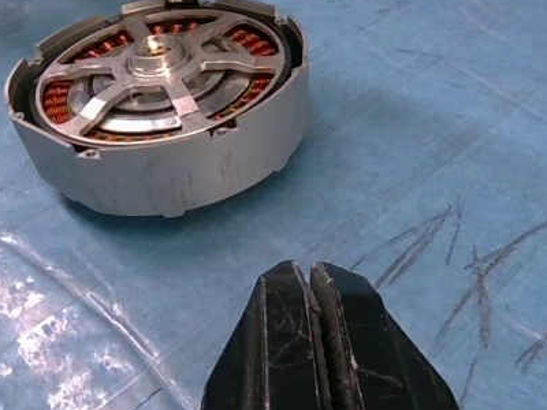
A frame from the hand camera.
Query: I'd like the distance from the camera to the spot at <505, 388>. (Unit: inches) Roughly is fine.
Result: ~5 in
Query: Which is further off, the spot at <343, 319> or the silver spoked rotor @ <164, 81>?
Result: the silver spoked rotor @ <164, 81>
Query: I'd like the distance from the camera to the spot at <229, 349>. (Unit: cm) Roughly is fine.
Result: ~8 cm
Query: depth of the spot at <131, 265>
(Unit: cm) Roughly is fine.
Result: ~16 cm
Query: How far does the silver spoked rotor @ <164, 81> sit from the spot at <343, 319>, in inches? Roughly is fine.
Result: ~4 in
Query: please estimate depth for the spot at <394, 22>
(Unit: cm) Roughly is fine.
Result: ~24 cm
